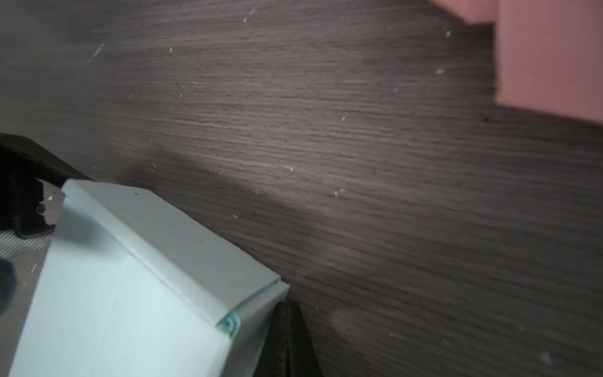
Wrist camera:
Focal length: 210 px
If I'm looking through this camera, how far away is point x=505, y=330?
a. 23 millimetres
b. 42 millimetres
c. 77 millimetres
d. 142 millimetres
c
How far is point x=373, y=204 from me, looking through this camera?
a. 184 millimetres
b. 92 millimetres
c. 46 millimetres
b
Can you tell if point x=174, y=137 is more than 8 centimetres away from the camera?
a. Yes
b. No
a
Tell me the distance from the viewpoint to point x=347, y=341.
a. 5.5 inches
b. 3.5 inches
b
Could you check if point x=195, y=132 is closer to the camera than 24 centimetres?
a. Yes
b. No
a
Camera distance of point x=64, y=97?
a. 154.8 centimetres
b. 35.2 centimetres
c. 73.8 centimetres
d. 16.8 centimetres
d
